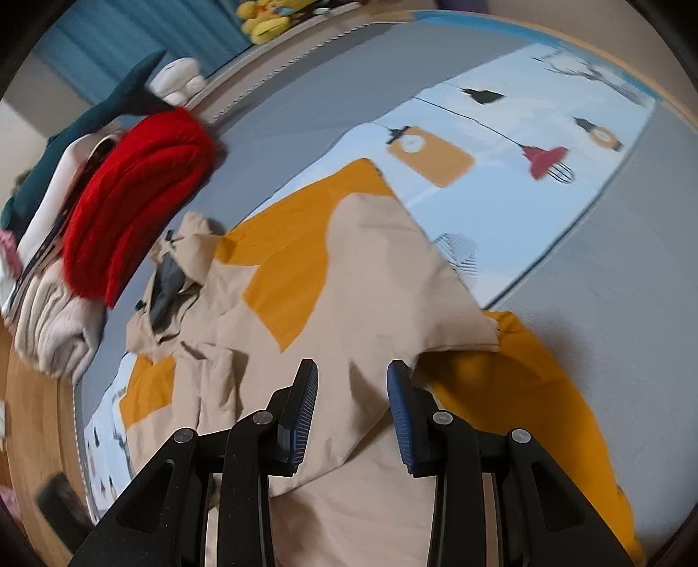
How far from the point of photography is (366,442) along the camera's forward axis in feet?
0.636

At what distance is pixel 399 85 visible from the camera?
1.229 feet

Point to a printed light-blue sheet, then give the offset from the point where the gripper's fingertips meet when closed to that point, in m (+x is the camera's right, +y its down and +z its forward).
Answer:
[501, 174], offset (0.162, -0.167, 0.106)

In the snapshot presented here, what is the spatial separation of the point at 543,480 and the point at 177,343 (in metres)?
0.425

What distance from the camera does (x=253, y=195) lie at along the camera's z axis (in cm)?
41.1

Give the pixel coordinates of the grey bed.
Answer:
[611, 279]

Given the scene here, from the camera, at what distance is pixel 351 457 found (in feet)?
0.634

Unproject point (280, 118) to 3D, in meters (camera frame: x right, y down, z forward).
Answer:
(-0.158, -0.408, 0.508)

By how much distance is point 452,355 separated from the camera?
7.10 inches

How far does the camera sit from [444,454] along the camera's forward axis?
2.49 inches

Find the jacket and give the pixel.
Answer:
(349, 279)

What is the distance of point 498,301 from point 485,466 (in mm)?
165

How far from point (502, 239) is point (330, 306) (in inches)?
6.64

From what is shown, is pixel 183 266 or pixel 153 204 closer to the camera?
pixel 183 266

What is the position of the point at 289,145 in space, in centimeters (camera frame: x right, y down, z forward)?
(-11.1, -27.5, 42.9)

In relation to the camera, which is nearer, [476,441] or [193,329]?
[476,441]

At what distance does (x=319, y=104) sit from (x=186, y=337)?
0.507m

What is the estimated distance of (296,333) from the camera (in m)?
0.250

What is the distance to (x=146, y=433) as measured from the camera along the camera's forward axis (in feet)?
0.942

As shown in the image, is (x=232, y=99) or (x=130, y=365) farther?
(x=232, y=99)
